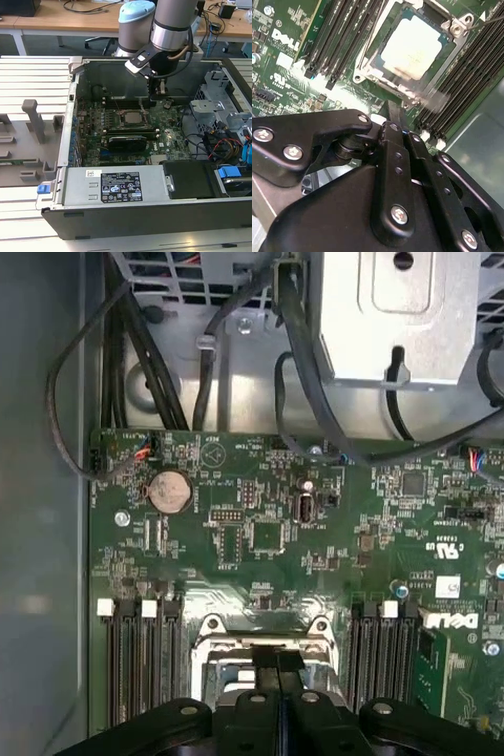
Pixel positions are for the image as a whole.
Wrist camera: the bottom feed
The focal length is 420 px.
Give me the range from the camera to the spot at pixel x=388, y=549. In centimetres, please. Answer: 21.7 centimetres
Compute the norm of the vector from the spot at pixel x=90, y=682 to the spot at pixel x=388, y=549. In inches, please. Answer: 6.7 inches
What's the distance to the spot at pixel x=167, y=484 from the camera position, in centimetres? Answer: 20.3 centimetres
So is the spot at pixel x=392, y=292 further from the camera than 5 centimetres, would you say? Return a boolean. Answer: true
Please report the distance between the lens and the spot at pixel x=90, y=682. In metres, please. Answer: 0.213 metres
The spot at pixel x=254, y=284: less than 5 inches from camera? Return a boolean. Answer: false
